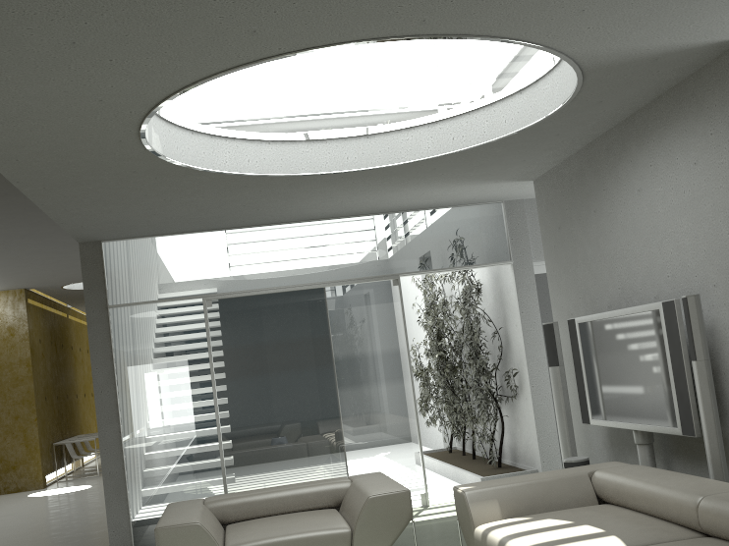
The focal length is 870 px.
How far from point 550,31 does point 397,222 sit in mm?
4236

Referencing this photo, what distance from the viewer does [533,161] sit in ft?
21.9

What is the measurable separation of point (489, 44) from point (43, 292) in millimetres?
12278

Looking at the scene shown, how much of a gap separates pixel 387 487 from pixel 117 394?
3.27 m

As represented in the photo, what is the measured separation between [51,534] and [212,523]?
4.56 m

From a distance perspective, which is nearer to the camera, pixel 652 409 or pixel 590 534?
pixel 590 534

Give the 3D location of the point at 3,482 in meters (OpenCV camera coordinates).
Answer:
(-5.82, 3.38, 13.98)

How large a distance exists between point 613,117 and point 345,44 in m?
2.53

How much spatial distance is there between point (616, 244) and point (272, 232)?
320 cm

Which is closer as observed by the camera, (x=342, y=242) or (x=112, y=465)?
(x=112, y=465)

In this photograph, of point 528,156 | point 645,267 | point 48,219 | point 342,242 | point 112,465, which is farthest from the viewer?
point 48,219

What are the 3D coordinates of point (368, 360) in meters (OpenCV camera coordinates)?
(0.04, 0.80, 7.86)

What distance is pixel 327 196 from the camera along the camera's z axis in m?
7.03

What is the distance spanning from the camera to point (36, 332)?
14945 mm

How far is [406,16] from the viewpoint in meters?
3.56

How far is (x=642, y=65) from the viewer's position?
4617mm

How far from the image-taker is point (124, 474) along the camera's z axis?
747 cm

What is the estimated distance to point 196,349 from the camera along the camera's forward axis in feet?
25.2

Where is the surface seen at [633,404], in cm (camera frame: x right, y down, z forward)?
(171, 84, 552)

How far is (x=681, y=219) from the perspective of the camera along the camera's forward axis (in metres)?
5.15

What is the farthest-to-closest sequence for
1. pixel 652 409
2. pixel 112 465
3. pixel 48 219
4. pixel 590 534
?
pixel 48 219, pixel 112 465, pixel 652 409, pixel 590 534

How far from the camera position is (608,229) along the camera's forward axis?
612 centimetres

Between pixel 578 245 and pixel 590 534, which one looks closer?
pixel 590 534
